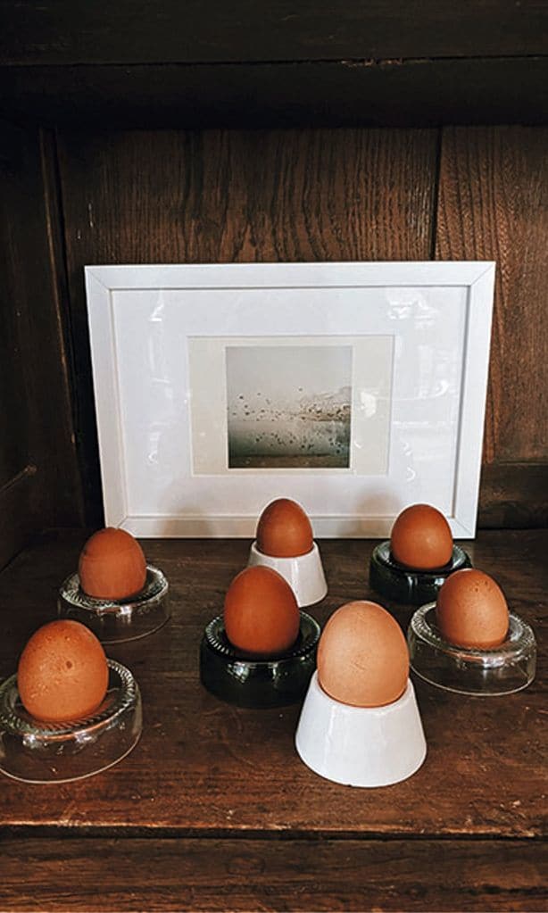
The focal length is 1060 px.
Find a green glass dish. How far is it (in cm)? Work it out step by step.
Location: (258, 671)
Opposite edges: (200, 670), (315, 666)
Size in the image = sqrt((315 - 200)^2 + (670 - 666)^2) = 115 px
Real size ≈ 6.6 cm
Distance = focal length * real size / size in the image = 1060 * 6.6 / 115 = 60.8 cm
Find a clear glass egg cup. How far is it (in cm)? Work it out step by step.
Location: (471, 660)
Opposite edges: (409, 647), (535, 668)
Size in the image = sqrt((535 - 409)^2 + (668 - 647)^2) = 128 px
Real size ≈ 7.5 cm
Distance = focal length * real size / size in the image = 1060 * 7.5 / 128 = 62.1 cm
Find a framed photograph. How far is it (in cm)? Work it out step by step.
Location: (288, 394)
Opposite edges: (96, 399), (485, 385)
Size in the image = sqrt((485 - 96)^2 + (399 - 385)^2) = 389 px
Real size ≈ 30.5 cm
Distance = focal length * real size / size in the image = 1060 * 30.5 / 389 = 83.1 cm
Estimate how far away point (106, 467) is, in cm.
84.2
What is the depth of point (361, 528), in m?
0.84
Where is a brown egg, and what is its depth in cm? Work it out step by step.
Location: (362, 657)
Opposite edges: (354, 602), (370, 706)
Size in the image = sqrt((370 - 354)^2 + (706 - 602)^2) = 105 px
Real size ≈ 5.4 cm
Distance = focal length * real size / size in the image = 1060 * 5.4 / 105 = 54.5 cm
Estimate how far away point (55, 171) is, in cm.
80.2
